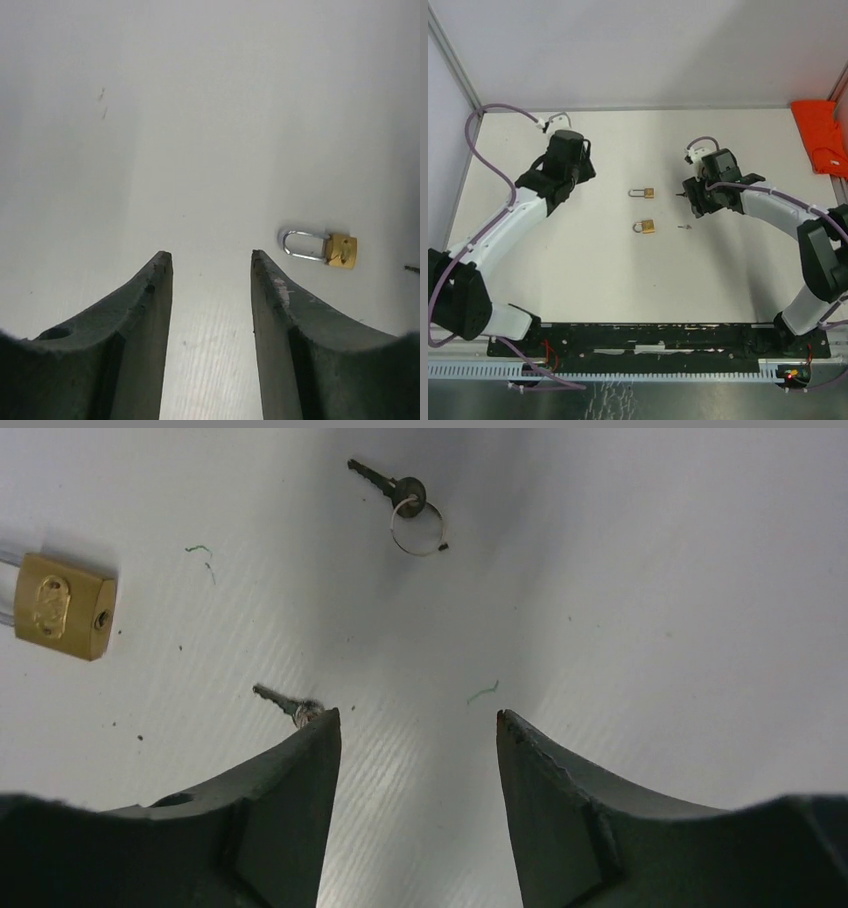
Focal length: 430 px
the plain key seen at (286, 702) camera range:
19.6 centimetres.
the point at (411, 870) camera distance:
22.2 centimetres.
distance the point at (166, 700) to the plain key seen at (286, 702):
5.5 centimetres.
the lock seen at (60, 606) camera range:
17.4 centimetres.
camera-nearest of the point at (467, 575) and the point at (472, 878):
The point at (467, 575).
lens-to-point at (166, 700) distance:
19.6 centimetres.
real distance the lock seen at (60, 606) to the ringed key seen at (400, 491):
14.5 centimetres.
